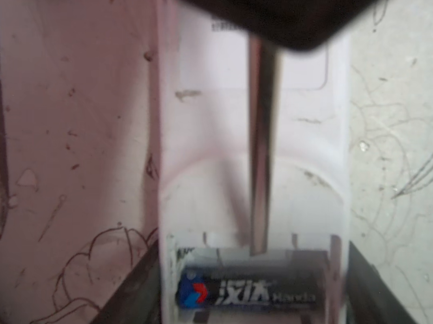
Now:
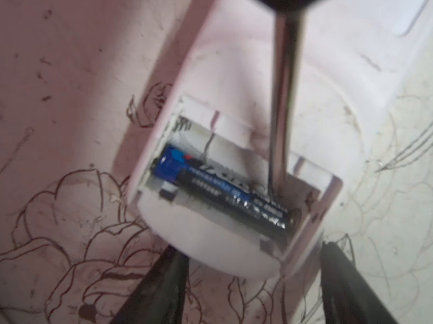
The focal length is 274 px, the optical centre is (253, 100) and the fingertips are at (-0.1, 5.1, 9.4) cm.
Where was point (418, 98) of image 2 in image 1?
[423, 119]
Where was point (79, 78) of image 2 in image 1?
[102, 144]
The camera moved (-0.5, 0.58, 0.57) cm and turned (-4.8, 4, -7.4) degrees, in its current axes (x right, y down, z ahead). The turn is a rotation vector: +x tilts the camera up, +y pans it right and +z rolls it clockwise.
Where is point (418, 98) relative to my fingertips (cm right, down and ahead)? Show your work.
In image 1: (423, 119)
Lens distortion: small
With the camera's turn undone = (423, 119) rotated by (4.8, -4, 7.4) degrees = (395, 115)
Disparity in x = 395 − 418 = -23 px
Pixels from centre = 395 − 253 = 142 px
Depth = (focal length × move right − pixels from centre × move ahead) ÷ disparity = (274 × (-0.5) − 142 × 0.57) ÷ (-23) = (-137 − 80.94) ÷ (-23) = -217.94 ÷ (-23) = 9.5 cm
Right of the camera = (x − centre x) × depth ÷ focal length = (418 − 253) × 9.5 ÷ 274 = 5.7 cm
Down from the camera = (y − centre y) × depth ÷ focal length = (98 − 100) × 9.5 ÷ 274 = -0.1 cm
Offset = (right, down, depth) − fingertips = (5.7, -0.1, 9.5) − (-0.1, 5.1, 9.4) = (5.8, -5.2, 0.1) cm
Would closing now pinch that exact spot? no
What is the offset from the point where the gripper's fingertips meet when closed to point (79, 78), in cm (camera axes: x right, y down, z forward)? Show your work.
In image 1: (102, 144)
Lens distortion: small, but non-square pixels can throw off triangulation
Estimated depth ≈ 8.7 cm
Right of the camera = (x − centre x) × depth ÷ focal length = (79 − 253) × 8.7 ÷ 274 = -5.5 cm
Down from the camera = (y − centre y) × depth ÷ focal length = (78 − 100) × 8.7 ÷ 274 = -0.7 cm
Offset = (right, down, depth) − fingertips = (-5.5, -0.7, 8.7) − (-0.1, 5.1, 9.4) = (-5.4, -5.8, -0.7) cm
Would closing now pinch that exact spot? no
